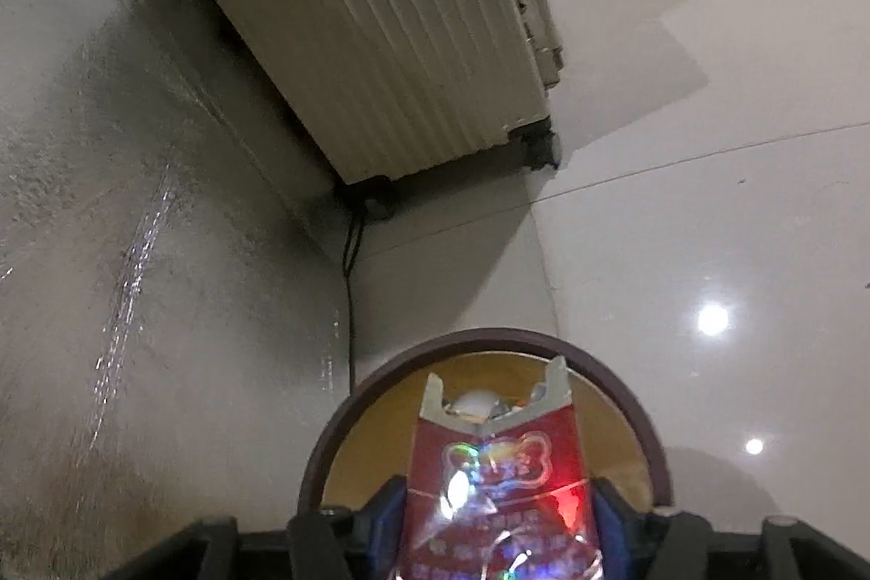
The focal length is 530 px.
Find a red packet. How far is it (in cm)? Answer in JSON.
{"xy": [496, 518], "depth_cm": 12.2}
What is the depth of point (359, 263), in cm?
82.9
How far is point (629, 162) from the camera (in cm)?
76.1
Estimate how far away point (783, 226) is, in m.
0.630
